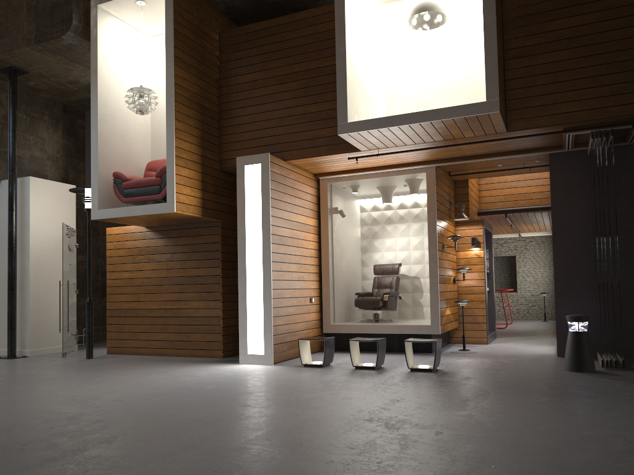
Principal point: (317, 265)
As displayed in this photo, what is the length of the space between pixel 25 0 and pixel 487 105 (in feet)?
24.9

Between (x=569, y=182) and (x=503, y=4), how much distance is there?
8.87ft

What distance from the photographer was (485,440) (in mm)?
3759

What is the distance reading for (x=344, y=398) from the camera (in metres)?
5.33

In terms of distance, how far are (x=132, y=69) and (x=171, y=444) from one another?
738 centimetres

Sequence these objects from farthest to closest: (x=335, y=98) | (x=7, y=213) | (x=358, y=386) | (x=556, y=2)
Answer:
(x=7, y=213) → (x=335, y=98) → (x=556, y=2) → (x=358, y=386)

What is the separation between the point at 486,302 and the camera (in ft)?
33.1

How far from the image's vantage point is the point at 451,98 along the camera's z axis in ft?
27.0

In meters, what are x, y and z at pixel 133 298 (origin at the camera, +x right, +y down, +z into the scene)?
(-3.21, 0.59, 9.59)

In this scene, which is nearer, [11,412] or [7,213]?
[11,412]

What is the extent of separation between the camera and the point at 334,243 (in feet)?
31.8

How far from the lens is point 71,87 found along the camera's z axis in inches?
416

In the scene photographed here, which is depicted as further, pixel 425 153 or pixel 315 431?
pixel 425 153

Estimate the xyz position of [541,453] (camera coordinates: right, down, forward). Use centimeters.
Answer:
(141, 119, 346)

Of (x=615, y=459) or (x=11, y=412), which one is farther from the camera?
(x=11, y=412)

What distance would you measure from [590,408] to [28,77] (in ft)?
34.2

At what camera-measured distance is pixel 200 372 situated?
7.33 meters

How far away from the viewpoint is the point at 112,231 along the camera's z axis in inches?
387

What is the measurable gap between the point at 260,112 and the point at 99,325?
6.40m

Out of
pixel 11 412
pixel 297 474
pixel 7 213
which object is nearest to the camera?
pixel 297 474

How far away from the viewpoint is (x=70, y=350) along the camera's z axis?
32.4 ft

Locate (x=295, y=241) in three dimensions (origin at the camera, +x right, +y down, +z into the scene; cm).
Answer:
(-35, -37, 868)

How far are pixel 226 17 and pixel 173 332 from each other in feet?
17.7
